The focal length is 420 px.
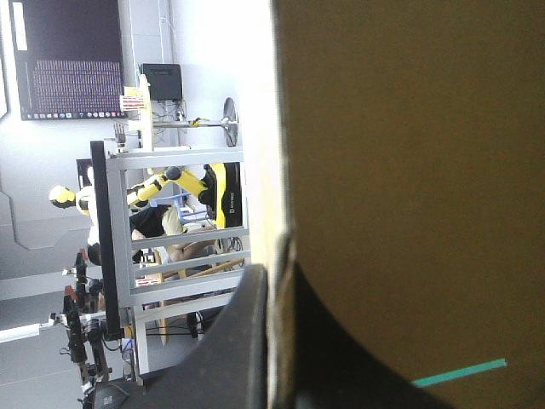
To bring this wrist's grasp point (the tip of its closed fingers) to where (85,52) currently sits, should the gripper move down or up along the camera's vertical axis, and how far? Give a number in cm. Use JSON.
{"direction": "up", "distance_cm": 101.9}

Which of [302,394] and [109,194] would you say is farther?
[109,194]

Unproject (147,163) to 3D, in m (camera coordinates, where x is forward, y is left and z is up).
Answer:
(1.243, 0.357, 0.060)

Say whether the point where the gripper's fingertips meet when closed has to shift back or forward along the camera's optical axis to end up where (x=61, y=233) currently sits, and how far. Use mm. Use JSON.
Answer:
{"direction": "forward", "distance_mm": 2908}

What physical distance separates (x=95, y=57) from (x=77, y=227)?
129.4cm

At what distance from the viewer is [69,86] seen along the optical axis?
3133 mm

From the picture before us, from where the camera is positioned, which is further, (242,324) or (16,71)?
(16,71)

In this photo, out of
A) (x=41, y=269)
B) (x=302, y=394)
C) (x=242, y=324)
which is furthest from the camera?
(x=41, y=269)

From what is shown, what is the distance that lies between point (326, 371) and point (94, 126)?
11.213 feet

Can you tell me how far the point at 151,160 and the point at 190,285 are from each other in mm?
385

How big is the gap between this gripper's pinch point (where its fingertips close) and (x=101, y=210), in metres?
1.084

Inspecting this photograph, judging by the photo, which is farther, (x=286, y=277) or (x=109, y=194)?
(x=109, y=194)

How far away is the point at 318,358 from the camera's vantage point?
0.072m

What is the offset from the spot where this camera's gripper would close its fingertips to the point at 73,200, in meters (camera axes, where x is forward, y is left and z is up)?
(1.848, 0.907, -0.048)

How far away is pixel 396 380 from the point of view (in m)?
0.065

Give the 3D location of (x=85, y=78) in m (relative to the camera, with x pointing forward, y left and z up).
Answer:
(3.190, 1.377, 0.787)

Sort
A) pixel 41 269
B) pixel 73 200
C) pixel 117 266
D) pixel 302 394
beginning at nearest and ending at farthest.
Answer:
1. pixel 302 394
2. pixel 117 266
3. pixel 73 200
4. pixel 41 269

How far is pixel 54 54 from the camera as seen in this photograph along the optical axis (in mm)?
3095

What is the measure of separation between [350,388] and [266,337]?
0.026 meters

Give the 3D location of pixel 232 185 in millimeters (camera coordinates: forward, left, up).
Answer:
(2125, 182, -9)

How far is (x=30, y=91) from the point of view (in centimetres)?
301.3

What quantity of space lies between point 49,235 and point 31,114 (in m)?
0.865

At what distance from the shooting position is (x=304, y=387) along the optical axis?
0.206 feet

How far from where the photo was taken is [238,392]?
2.43 inches

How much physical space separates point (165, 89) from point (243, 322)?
3.623m

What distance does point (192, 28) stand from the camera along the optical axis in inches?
135.18

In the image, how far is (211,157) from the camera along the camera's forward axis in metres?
1.367
